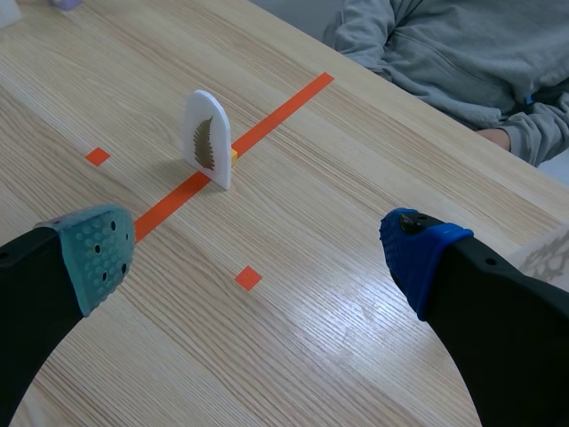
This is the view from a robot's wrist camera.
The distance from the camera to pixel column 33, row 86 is 0.419 metres.
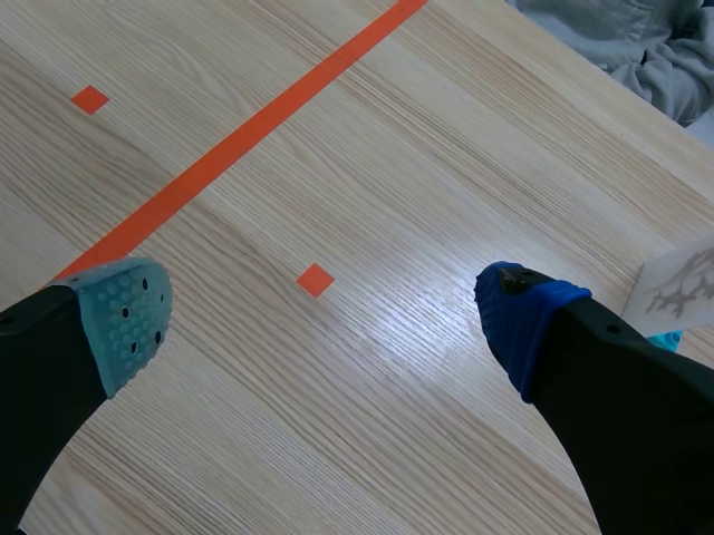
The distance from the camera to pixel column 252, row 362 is 0.279 metres.
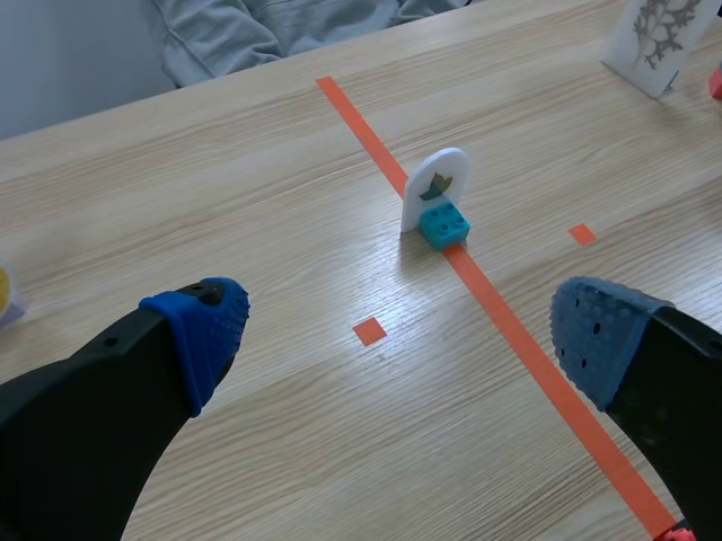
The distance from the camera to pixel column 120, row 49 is 0.799 metres.
